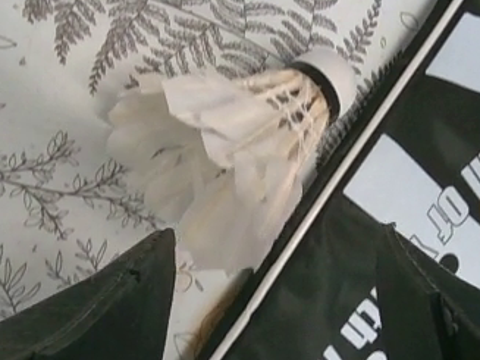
Operator: I'm aiming for the white feather shuttlecock @ 217,149: left or right from here?
[A] left
[B] right
Robot: A
Operator: How far ahead along the tool axis is the white feather shuttlecock @ 217,149 from the TCP? Round it.
Robot: 2 centimeters
